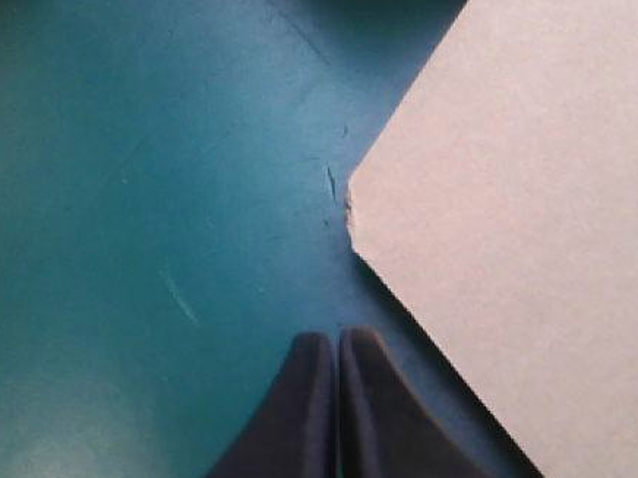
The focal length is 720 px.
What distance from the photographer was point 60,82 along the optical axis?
0.227 meters

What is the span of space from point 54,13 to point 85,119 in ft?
0.126

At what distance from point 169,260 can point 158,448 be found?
0.170 feet

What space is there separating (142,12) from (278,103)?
2.15 inches

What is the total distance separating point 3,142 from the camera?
8.83 inches

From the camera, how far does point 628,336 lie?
20.1 cm

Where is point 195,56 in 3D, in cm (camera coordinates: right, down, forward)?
(-3.9, -5.8, 22.6)

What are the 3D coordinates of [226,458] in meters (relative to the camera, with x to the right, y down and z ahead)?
(-0.010, 0.024, 0.082)

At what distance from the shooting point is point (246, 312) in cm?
21.0

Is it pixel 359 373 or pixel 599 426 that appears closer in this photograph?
pixel 359 373

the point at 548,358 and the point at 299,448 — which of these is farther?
the point at 548,358

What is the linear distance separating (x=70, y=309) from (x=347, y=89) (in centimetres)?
10.5

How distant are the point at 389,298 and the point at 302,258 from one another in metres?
0.028

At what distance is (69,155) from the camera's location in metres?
0.222

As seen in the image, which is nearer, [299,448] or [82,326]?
[299,448]

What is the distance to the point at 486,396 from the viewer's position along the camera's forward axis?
20.0 centimetres

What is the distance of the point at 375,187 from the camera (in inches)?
8.37

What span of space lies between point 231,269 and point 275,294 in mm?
15

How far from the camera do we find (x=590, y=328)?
0.662 ft

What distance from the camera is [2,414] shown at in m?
0.209

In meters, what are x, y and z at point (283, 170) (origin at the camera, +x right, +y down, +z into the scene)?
(-0.011, -0.021, 0.217)
